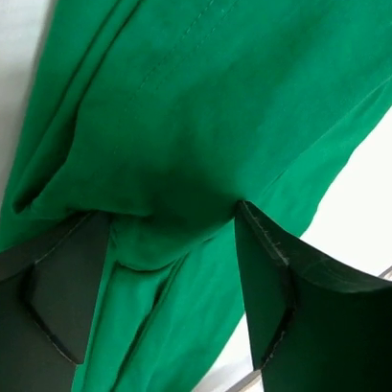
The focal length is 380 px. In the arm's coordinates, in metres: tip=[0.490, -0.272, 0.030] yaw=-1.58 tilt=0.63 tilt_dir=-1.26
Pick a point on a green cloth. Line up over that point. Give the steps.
Green cloth: at (248, 76)
Where the gripper would land: (163, 200)
Error right in the image ≈ 0.039 m
Error up in the image ≈ 0.044 m
Image right, in the arm's axes = (cos(yaw), sin(yaw)) = (cos(-1.58), sin(-1.58)) = (-0.009, -1.000)
Image up, in the arm's axes = (-sin(yaw), cos(yaw)) = (1.000, -0.009)
Move = error right × image right + error up × image up = 0.039 × (-0.009, -1.000) + 0.044 × (1.000, -0.009) = (0.044, -0.039) m
Goal = tip + move = (0.490, -0.272) + (0.044, -0.039) = (0.534, -0.311) m
Length of the move = √(0.044² + (-0.039)²) = 0.059 m
Lined up to begin with (within 0.02 m)? 0.059 ≥ 0.02, so no
